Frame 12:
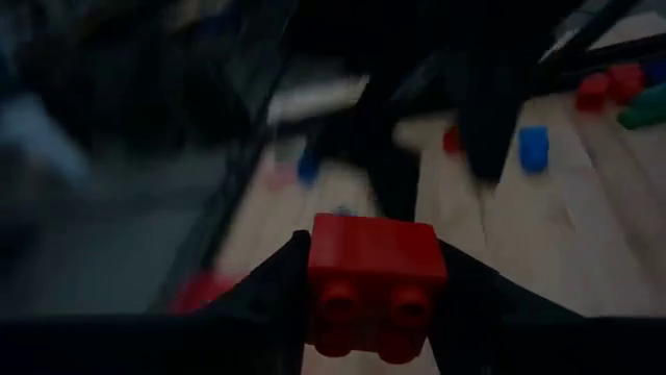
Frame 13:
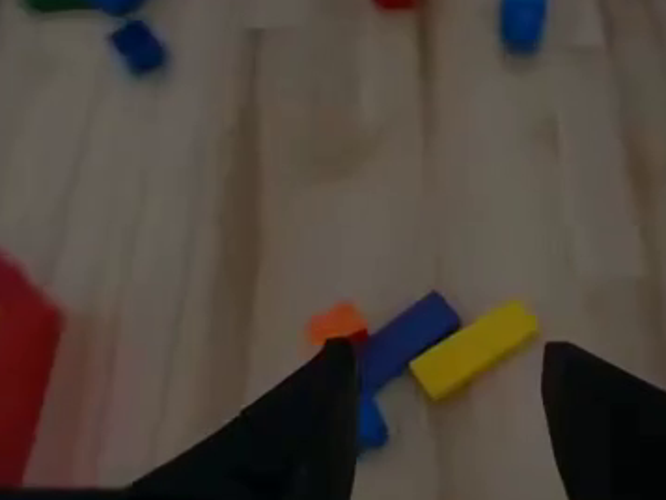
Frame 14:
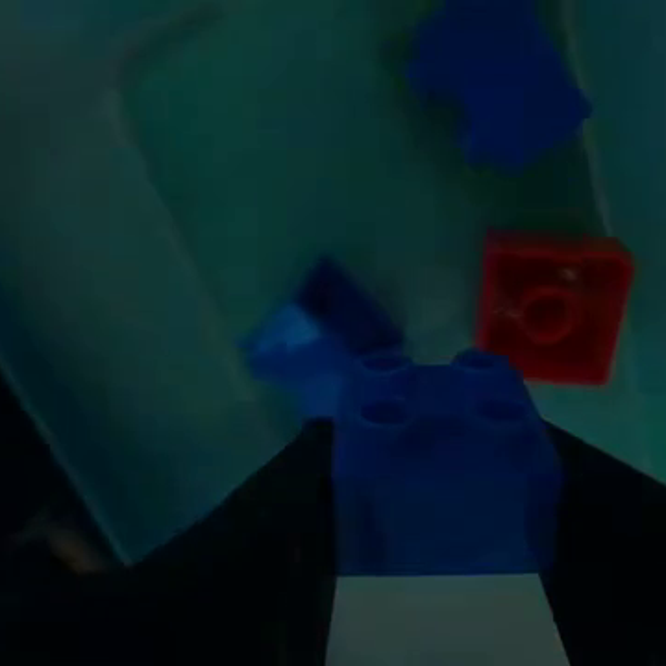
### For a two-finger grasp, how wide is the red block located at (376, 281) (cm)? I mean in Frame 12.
To grasp the red block located at (376, 281), the gripper must open about 3.0 centimetres.

